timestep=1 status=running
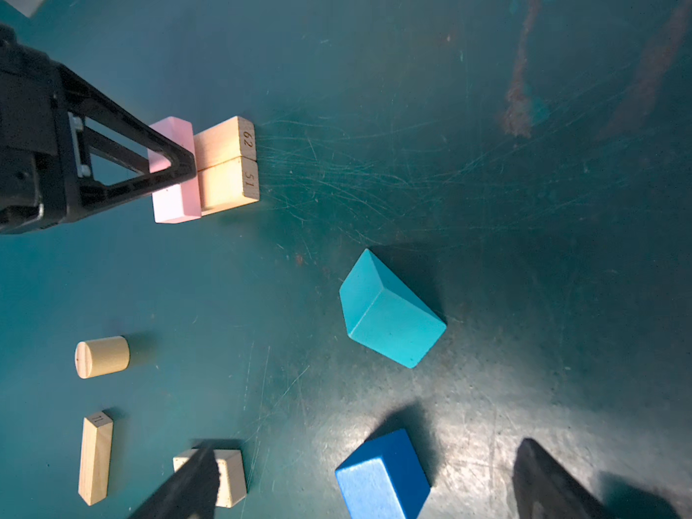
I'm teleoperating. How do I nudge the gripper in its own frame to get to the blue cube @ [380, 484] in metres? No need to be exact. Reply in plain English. 0.01 m right, 0.06 m down and 0.03 m forward to reach the blue cube @ [380, 484].
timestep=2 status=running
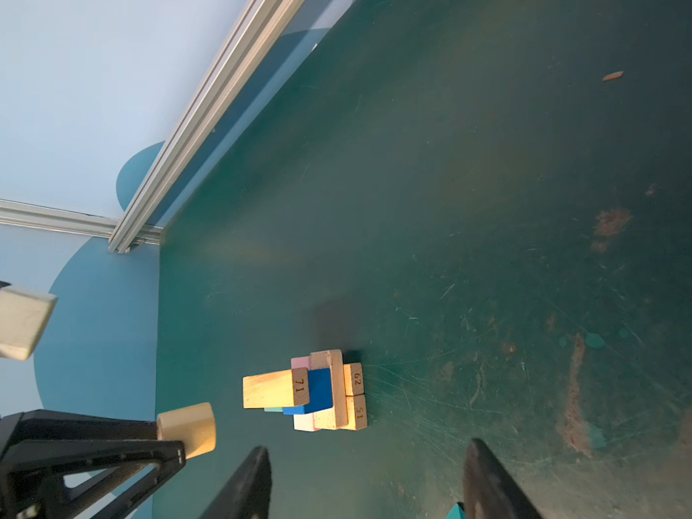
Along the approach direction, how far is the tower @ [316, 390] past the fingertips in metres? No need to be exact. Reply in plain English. The tower @ [316, 390] is 0.14 m ahead.
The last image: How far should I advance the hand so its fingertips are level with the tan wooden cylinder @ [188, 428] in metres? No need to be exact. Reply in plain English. Approx. 0.08 m.
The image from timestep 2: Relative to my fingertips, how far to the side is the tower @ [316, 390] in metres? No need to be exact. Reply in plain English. For the tower @ [316, 390]: 0.03 m left.
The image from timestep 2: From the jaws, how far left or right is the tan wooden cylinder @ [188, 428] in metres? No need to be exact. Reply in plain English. Estimate: 0.10 m left.
